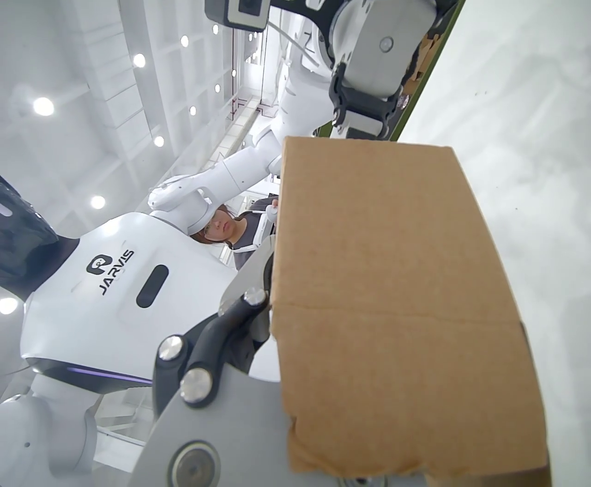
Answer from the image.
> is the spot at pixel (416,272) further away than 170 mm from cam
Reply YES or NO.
NO
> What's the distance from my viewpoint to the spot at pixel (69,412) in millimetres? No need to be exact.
Around 266 mm.
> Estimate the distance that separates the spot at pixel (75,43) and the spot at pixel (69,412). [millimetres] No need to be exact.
Best guess: 4933 mm.
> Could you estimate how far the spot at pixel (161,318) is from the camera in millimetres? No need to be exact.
It's about 316 mm away.
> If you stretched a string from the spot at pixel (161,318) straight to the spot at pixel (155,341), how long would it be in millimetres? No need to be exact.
32 mm or so.
